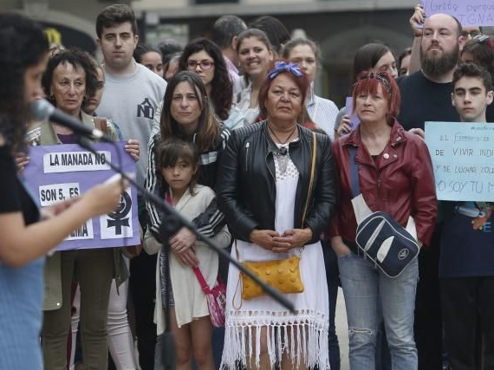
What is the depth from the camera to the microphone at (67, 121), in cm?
869.8
